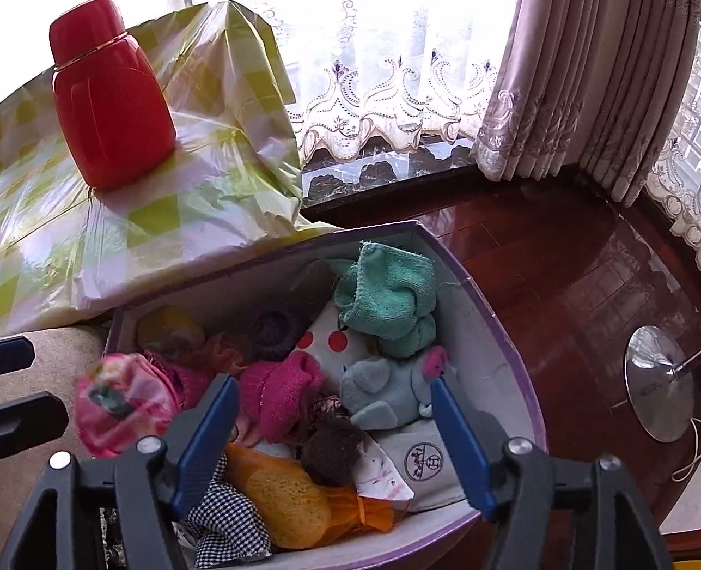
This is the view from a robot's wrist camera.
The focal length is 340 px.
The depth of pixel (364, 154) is 1194 millimetres.
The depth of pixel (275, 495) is 230 millimetres.
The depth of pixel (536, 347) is 862 millimetres.
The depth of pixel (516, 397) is 232 millimetres.
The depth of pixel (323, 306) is 325 millimetres.
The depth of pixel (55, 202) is 316 millimetres.
